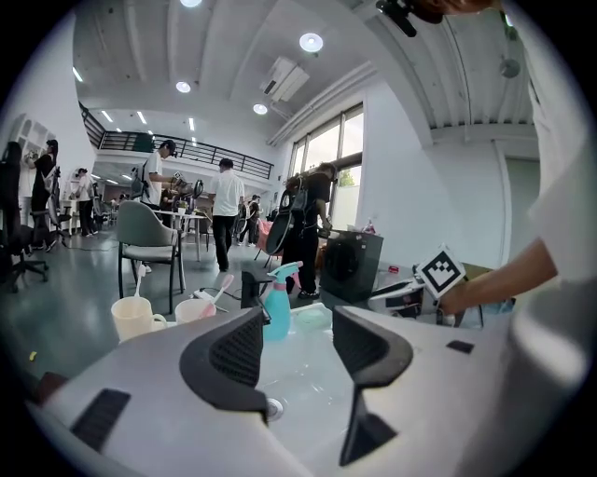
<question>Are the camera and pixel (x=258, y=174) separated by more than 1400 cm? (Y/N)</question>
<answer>N</answer>
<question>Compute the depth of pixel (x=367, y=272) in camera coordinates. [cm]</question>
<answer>Looks like 157.6 cm.</answer>
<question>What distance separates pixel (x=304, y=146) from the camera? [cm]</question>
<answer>478.4 cm, roughly.</answer>
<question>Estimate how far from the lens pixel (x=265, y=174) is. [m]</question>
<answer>Pixel (x=265, y=174) sits about 5.982 m away.</answer>
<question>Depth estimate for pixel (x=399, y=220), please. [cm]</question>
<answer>Roughly 189.6 cm.</answer>
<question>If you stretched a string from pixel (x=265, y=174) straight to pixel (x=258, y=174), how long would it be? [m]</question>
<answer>Roughly 0.312 m in a straight line.</answer>
